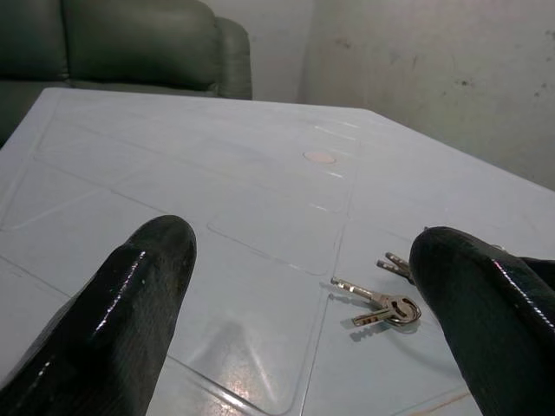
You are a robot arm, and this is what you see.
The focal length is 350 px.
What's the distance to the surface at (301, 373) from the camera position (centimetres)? The depth is 17.8 cm.
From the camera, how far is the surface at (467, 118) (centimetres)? The camera is 103.2 cm from the surface at (467, 118).
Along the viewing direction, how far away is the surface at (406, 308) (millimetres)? It's about 233 mm away.
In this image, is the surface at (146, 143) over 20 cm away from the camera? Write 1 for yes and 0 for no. 1
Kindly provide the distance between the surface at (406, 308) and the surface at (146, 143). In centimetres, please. Approximately 37.3 cm.
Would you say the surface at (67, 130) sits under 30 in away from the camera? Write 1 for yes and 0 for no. 1
